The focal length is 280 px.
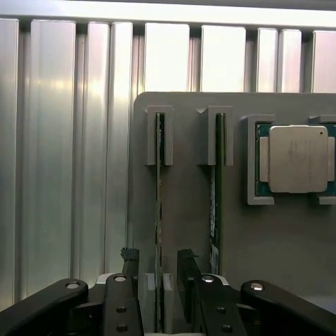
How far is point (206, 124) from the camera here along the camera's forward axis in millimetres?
170

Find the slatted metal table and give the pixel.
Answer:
[49,141]

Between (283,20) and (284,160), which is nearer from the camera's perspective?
(284,160)

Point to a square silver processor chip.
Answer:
(296, 160)

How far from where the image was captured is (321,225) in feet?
0.65

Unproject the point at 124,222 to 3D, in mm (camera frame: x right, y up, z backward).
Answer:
(-31, -38, -193)

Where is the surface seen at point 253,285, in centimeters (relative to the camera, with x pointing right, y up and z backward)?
(3.2, -4.4, -10.4)

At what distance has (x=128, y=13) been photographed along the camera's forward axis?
0.628 ft

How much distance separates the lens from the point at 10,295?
18.6cm

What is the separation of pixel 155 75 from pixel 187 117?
3.8cm

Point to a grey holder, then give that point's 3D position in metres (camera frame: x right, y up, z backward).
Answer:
(274, 238), at (0.073, -0.049, -0.194)

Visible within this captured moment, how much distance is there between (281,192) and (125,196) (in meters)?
0.10

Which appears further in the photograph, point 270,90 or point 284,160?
point 270,90

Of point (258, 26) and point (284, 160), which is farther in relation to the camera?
point (258, 26)

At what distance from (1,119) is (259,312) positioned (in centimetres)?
19.1

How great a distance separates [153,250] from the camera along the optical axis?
7.41 inches

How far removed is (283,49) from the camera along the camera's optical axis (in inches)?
7.95

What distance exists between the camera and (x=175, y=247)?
0.19 metres

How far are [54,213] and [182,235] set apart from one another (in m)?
0.09

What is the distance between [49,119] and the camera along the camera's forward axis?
188 mm
